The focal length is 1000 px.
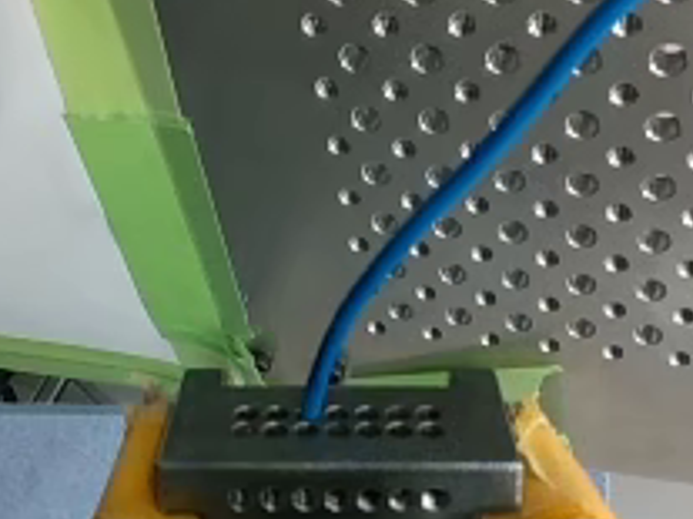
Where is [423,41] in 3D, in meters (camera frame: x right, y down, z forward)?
(0.020, -0.057, 0.268)

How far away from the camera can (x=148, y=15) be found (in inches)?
11.29

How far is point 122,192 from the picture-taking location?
0.341 m

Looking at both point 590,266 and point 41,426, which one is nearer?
point 590,266

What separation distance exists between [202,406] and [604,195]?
0.639 ft

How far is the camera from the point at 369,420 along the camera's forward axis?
0.119m

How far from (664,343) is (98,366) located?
9.28 inches

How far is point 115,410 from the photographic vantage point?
1.439 ft

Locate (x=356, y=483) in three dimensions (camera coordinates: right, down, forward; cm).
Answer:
(0.1, 2.5, 11.0)

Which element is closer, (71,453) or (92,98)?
(92,98)

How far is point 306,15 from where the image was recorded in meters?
0.273

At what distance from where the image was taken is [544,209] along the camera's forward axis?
0.302 m

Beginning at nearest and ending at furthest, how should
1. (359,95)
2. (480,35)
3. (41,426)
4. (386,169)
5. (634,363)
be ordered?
(480,35)
(359,95)
(386,169)
(634,363)
(41,426)

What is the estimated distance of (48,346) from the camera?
43.4cm

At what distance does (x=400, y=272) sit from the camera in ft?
1.109

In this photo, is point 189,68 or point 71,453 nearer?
point 189,68

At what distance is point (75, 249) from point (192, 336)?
55mm

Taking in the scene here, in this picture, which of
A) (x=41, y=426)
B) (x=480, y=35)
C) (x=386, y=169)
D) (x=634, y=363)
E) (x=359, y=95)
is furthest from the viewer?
(x=41, y=426)

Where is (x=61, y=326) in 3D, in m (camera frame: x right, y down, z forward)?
(-0.119, 0.028, 0.417)

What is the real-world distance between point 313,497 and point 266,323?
263 millimetres

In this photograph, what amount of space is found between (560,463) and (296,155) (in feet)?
0.658

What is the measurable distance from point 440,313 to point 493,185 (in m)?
0.061

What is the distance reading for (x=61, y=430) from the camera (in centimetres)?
44.2
